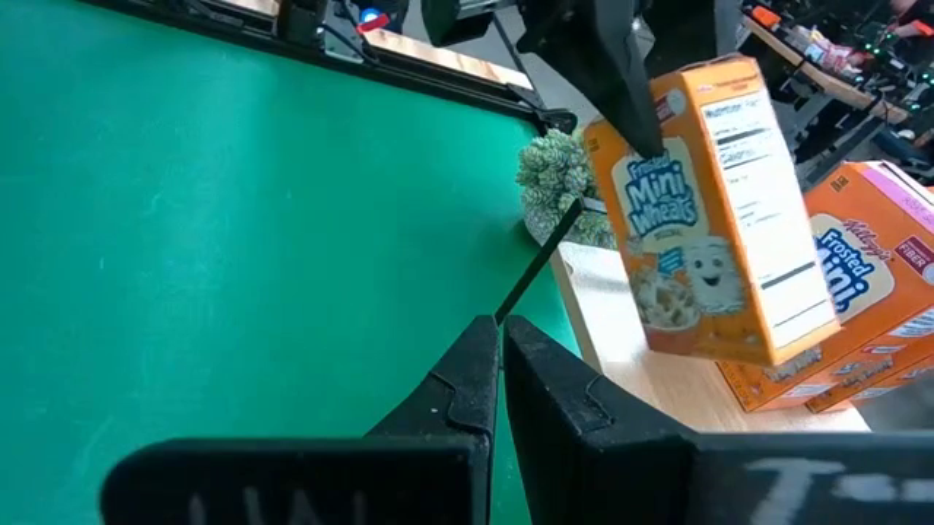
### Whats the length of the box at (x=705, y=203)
About 12 centimeters

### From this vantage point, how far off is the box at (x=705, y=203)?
About 19 centimeters

